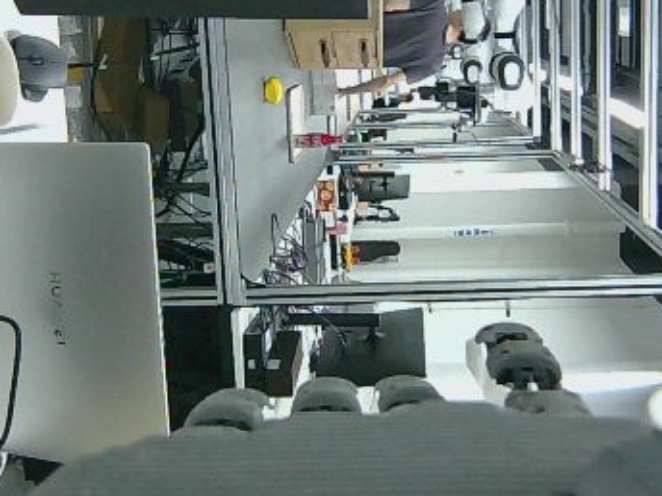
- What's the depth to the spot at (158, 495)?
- 9 cm.
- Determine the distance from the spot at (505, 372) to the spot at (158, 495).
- 11 cm.
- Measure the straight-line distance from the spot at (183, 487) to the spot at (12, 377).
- 83 cm.
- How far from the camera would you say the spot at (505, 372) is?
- 18 cm.
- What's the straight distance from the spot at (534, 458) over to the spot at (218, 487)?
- 3 cm.
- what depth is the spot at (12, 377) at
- 87 cm.
